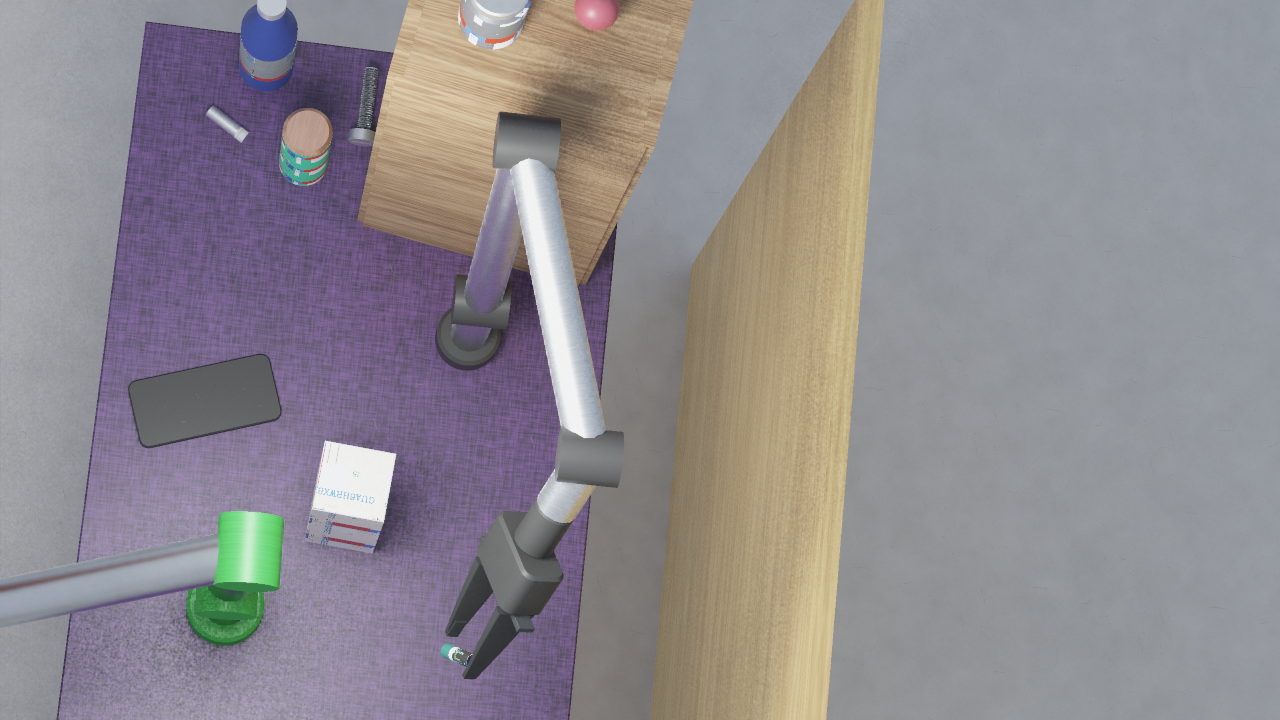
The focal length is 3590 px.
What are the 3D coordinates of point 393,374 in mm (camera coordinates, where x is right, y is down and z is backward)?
(-268, 16, -3894)

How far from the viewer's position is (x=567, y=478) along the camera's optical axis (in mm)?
3289

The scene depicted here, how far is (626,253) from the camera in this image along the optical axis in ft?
15.811

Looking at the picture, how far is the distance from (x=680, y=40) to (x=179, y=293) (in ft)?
2.469

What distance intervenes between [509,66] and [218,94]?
0.647m

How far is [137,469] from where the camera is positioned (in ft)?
12.590

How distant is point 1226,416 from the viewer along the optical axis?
488.0 cm

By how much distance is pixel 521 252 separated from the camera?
386.1 centimetres

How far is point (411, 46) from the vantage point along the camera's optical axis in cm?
337.3

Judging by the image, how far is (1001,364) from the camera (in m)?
4.854

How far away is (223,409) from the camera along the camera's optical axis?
12.645ft

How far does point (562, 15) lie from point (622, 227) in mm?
1435

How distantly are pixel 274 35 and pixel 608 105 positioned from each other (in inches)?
21.19

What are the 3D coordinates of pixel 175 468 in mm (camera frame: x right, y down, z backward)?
(-497, 116, -3843)

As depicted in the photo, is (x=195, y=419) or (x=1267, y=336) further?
(x=1267, y=336)

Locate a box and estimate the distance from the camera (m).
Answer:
(350,497), 3.647 m

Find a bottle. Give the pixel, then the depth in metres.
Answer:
[267,45], 3.792 metres

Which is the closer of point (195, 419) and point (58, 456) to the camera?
point (195, 419)

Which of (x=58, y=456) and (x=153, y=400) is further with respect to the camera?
(x=58, y=456)
